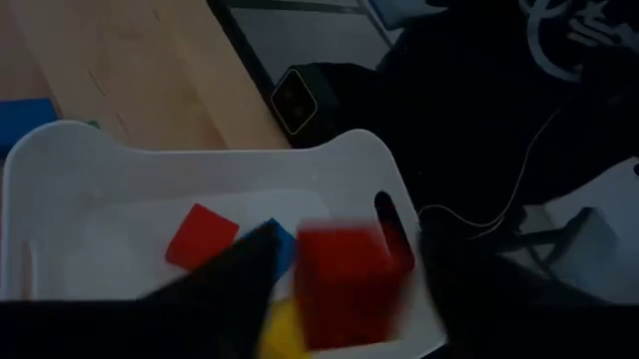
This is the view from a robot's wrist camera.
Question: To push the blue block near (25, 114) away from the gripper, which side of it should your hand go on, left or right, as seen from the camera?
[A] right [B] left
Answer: A

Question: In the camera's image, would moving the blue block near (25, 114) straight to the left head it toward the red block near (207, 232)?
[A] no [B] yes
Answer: A

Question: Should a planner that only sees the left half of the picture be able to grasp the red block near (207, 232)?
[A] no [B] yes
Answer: B

